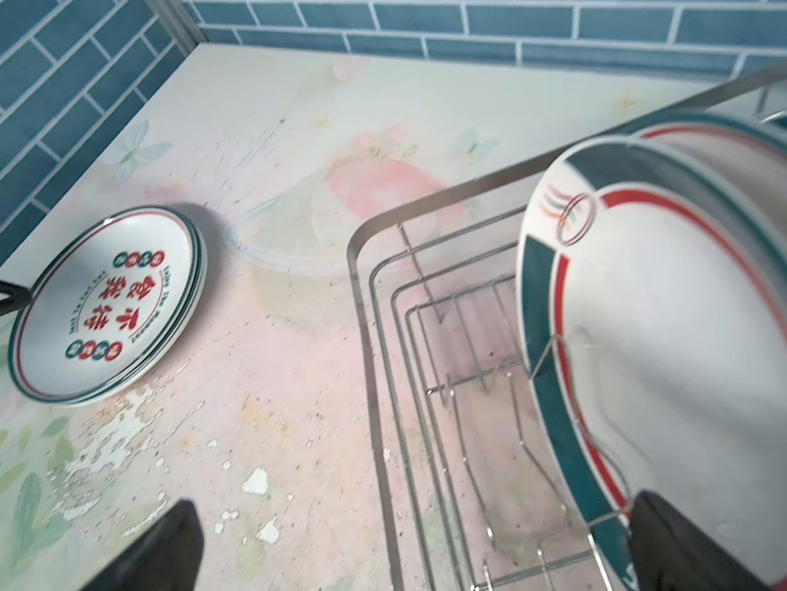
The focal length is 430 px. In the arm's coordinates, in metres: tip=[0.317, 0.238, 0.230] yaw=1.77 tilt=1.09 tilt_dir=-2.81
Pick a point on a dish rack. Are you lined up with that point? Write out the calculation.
Dish rack: at (495, 562)
Going straight down, the gripper lands at: (494, 564)
Gap right in the image ≈ 0.000 m
Gap up in the image ≈ 0.001 m
Image right, in the arm's axes = (cos(yaw), sin(yaw)) = (cos(1.77), sin(1.77)) = (-0.198, 0.980)
Image up, in the arm's axes = (-sin(yaw), cos(yaw)) = (-0.980, -0.198)
Move = gap right × image right + gap up × image up = 0.000 × (-0.198, 0.980) + 0.001 × (-0.980, -0.198) = (-0.001, 0.000) m
Goal = tip + move = (0.317, 0.238) + (-0.001, 0.000) = (0.316, 0.238) m
Distance to move = √((-0.001)² + 0.000²) = 0.001 m
Lined up (within 0.02 m)? 0.001 < 0.02, so yes
